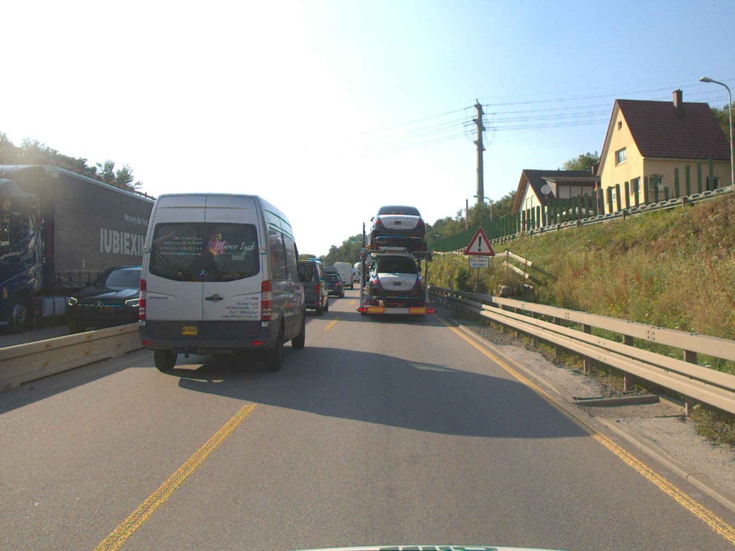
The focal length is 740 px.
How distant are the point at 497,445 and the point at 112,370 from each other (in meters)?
7.30

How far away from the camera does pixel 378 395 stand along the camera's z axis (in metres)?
9.59

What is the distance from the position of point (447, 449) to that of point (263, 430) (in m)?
1.88

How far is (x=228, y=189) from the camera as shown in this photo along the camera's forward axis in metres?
10.4

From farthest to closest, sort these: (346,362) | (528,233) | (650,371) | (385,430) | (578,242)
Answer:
(528,233) > (578,242) > (346,362) > (650,371) > (385,430)

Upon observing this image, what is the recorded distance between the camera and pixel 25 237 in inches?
720

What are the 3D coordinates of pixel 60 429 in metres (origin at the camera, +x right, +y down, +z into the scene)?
(-3.02, 1.44, 7.44)

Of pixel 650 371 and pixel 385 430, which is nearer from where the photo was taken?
pixel 385 430

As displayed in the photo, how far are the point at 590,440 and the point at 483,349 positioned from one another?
27.4 ft

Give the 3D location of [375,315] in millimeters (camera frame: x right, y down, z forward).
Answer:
(319, 1435, 27699)

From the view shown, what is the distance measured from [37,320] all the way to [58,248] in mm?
1995

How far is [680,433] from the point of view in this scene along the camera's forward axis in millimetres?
6868

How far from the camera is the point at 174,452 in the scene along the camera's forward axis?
6463 mm

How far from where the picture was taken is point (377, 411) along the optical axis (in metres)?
8.36

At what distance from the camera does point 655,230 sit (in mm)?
28591

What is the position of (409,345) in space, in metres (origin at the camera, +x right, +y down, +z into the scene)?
(0.94, 1.48, 16.31)

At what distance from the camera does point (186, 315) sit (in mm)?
10244

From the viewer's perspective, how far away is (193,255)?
10.2 metres

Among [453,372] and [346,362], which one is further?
[346,362]

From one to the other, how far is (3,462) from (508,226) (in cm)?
4205

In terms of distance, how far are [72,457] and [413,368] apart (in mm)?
6608

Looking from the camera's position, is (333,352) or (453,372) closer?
(453,372)

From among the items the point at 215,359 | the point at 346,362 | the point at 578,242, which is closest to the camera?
the point at 215,359
